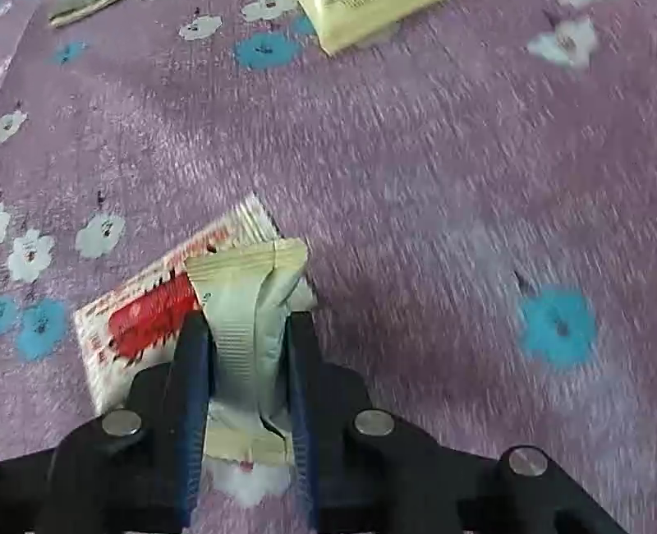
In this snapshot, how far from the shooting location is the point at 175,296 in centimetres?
13.3

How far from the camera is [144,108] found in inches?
7.22

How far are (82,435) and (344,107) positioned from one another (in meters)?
0.122

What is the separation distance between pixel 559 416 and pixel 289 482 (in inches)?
2.51

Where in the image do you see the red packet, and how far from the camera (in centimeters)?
[146,312], 13.3 centimeters

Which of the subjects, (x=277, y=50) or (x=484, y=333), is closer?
(x=484, y=333)

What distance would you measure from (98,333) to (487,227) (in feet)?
0.365

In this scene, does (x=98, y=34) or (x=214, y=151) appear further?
(x=98, y=34)

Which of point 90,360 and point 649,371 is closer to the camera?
point 649,371

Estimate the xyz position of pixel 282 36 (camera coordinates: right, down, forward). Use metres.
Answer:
(-0.016, -0.088, 0.179)

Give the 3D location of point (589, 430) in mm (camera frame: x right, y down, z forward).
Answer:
(59, 37, 98)

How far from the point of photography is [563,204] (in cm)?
12.0

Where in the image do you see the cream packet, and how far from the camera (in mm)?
[253, 321], 113 mm

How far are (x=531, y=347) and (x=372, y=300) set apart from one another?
41mm

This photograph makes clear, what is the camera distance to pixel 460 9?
15.7 cm

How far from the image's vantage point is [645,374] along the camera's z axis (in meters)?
0.098

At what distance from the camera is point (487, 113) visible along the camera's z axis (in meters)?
0.137

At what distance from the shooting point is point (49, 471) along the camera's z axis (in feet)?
0.218

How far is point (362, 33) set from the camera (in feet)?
0.533
